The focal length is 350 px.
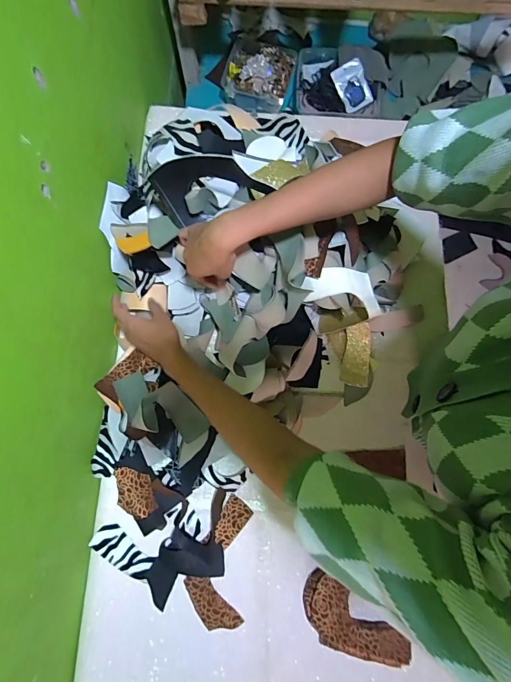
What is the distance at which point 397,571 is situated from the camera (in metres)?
0.226

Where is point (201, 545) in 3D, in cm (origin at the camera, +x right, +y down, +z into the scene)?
(-8.6, 32.1, 54.7)

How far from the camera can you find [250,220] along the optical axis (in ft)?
1.334

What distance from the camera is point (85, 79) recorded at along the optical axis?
498 millimetres

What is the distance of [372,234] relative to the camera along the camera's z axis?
59.8 centimetres

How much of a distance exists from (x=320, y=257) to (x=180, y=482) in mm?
432

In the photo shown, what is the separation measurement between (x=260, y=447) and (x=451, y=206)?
0.318m

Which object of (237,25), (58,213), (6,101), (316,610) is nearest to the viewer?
(6,101)

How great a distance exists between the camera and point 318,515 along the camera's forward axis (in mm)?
288

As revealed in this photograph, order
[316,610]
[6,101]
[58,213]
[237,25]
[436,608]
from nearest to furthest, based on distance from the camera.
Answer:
[436,608], [6,101], [58,213], [316,610], [237,25]

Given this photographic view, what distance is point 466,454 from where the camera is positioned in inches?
10.14

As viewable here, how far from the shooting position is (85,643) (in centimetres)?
52.7

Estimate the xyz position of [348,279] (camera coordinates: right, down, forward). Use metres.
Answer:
(0.145, -0.096, 0.540)

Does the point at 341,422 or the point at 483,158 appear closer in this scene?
the point at 483,158

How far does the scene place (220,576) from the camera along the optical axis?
54.4 cm

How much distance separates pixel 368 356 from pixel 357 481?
1.200 ft

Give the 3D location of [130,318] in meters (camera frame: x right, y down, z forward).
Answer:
(-0.188, -0.033, 0.522)

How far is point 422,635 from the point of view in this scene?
200 millimetres

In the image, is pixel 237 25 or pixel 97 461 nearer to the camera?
pixel 97 461

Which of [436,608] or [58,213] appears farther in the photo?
[58,213]

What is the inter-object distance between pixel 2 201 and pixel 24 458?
0.904 ft

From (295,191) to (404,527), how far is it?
352mm

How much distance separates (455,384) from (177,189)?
41.9 cm
